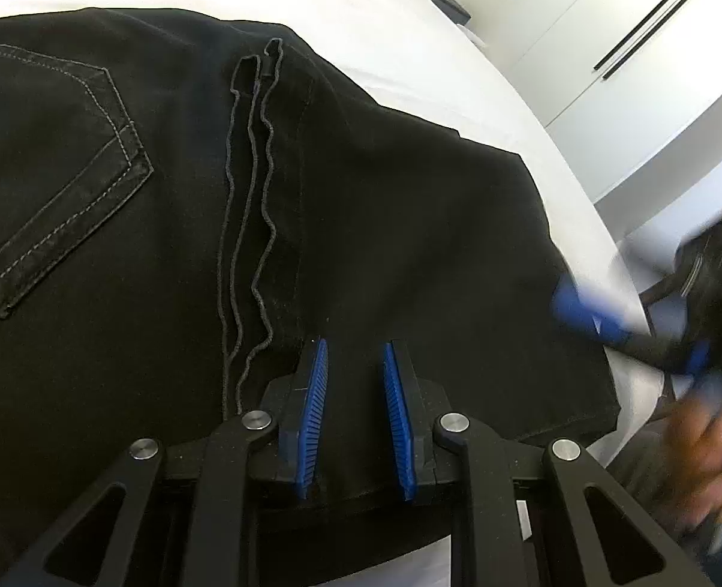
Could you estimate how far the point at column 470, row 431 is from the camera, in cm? The point at column 470, row 431 sits about 7.8 cm away.
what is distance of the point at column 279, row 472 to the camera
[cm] Approximately 7.0 cm.
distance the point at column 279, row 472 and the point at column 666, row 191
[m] Just about 1.646 m.
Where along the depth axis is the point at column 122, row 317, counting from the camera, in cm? I'd estimate 11.3 cm.
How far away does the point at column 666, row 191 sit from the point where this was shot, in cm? The point at column 666, row 191 sits about 107.1 cm away.
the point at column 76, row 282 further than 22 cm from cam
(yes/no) no
